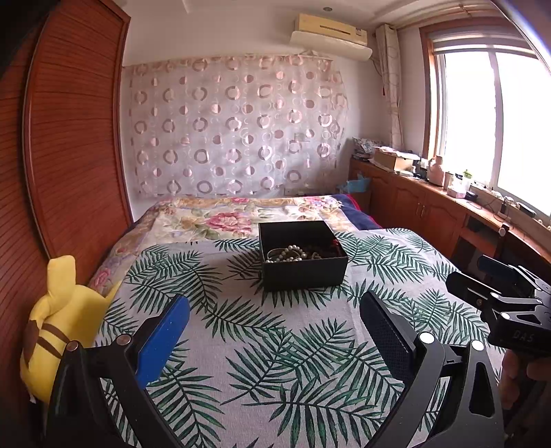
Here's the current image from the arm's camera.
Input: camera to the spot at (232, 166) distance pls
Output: 2.02m
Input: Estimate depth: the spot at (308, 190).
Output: 2.27m
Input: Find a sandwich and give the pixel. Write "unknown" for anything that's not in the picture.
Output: unknown
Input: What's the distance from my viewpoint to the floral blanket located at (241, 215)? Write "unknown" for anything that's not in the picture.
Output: 1.28m
